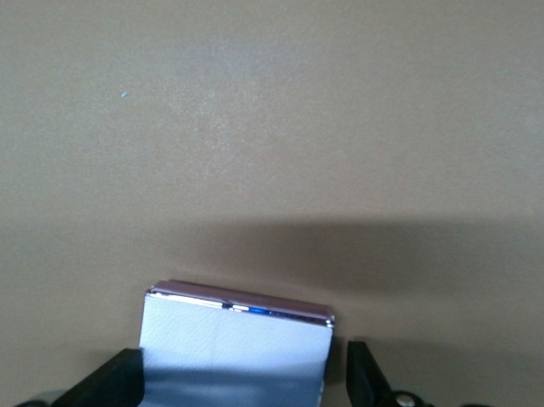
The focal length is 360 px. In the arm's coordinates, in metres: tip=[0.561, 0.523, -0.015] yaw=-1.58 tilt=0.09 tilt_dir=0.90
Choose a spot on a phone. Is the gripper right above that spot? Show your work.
Phone: at (237, 358)
Going straight down, the gripper lands at: (247, 350)
Offset right in the image ≈ -0.001 m
Offset up in the image ≈ 0.008 m, ignoring height (the point only appears below the landing spot because of the viewpoint)
Image right, in the arm's axes = (cos(yaw), sin(yaw)) = (cos(-1.58), sin(-1.58)) = (-0.009, -1.000)
Image up, in the arm's axes = (-sin(yaw), cos(yaw)) = (1.000, -0.009)
Move = offset right × image right + offset up × image up = -0.001 × (-0.009, -1.000) + 0.008 × (1.000, -0.009) = (0.008, 0.001) m
Target = tip + move = (0.561, 0.523) + (0.008, 0.001) = (0.569, 0.524) m
Length of the move = √(0.008² + 0.001²) = 0.008 m
Lined up (within 0.02 m)? 0.008 < 0.02, so yes
